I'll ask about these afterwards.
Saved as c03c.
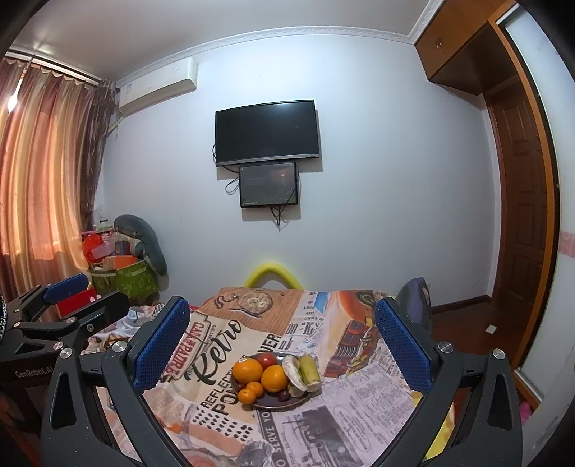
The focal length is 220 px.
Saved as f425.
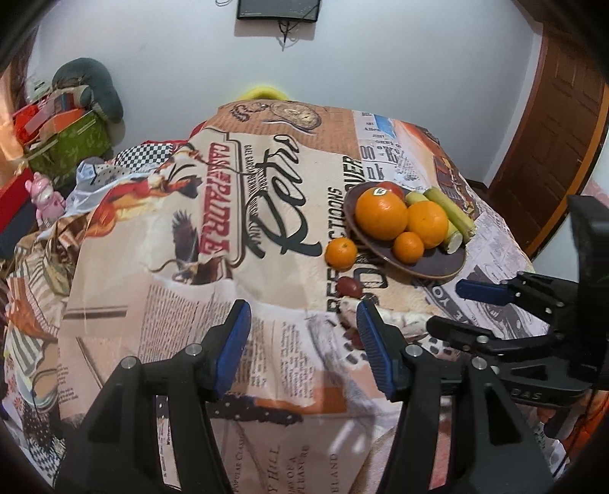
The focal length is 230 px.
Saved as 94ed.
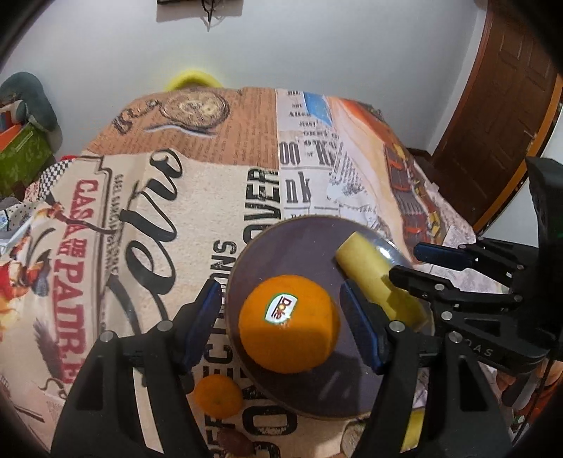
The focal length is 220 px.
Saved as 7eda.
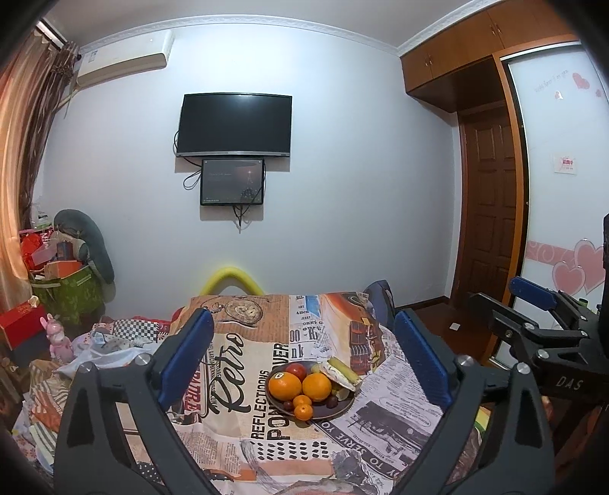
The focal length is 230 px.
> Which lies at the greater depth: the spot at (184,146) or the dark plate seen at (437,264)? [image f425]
spot at (184,146)
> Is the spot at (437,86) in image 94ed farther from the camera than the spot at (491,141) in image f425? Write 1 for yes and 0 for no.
0
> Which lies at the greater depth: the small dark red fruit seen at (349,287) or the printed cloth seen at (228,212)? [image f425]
printed cloth
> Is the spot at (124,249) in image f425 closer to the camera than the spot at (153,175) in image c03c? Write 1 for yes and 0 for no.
1
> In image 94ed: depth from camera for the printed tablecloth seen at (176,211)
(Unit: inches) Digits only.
8.5
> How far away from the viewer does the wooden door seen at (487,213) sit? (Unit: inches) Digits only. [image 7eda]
64.4
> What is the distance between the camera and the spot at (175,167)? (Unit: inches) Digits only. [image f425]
11.3
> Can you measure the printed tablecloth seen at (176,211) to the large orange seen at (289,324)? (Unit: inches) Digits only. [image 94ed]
6.8
